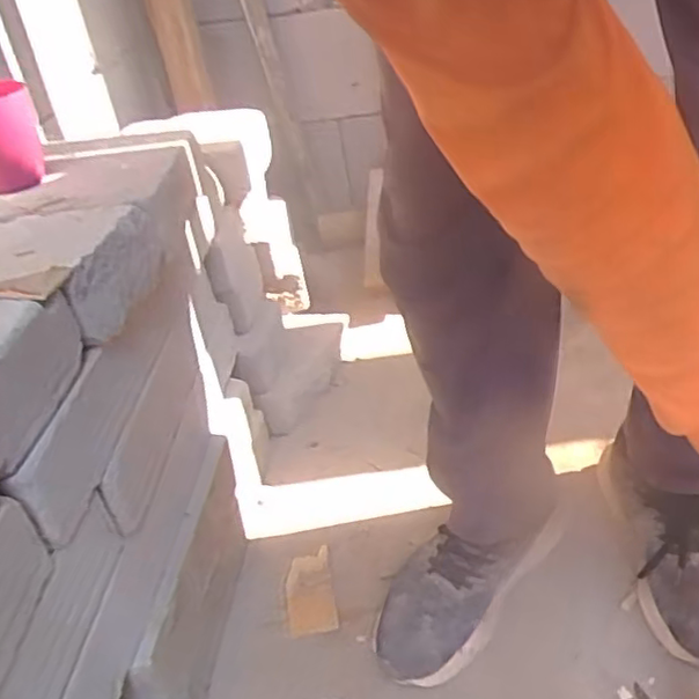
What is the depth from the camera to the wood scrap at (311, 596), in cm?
82.0
